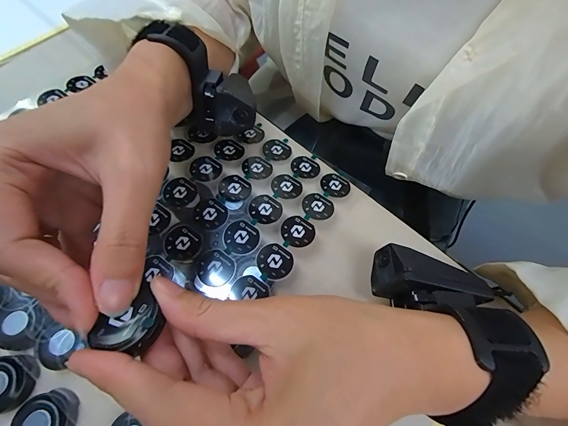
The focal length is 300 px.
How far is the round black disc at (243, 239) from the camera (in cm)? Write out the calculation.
Endpoints: (223, 237), (259, 237)
Actual size ≈ 2.6 cm
Size in pixels = 259 - 223 = 36 px
Distance from the camera = focal length × actual size / size in pixels = 300 × 2.6 / 36 = 21.7 cm
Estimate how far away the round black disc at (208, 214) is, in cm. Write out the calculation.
Endpoints: (192, 214), (228, 214)
Actual size ≈ 2.6 cm
Size in pixels = 228 - 192 = 36 px
Distance from the camera = focal length × actual size / size in pixels = 300 × 2.6 / 36 = 21.7 cm
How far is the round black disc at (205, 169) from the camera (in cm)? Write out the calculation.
Endpoints: (189, 169), (222, 169)
Actual size ≈ 2.6 cm
Size in pixels = 222 - 189 = 33 px
Distance from the camera = focal length × actual size / size in pixels = 300 × 2.6 / 33 = 23.6 cm
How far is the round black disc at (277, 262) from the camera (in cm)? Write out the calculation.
Endpoints: (256, 262), (293, 262)
Actual size ≈ 2.5 cm
Size in pixels = 293 - 256 = 37 px
Distance from the camera = focal length × actual size / size in pixels = 300 × 2.5 / 37 = 20.3 cm
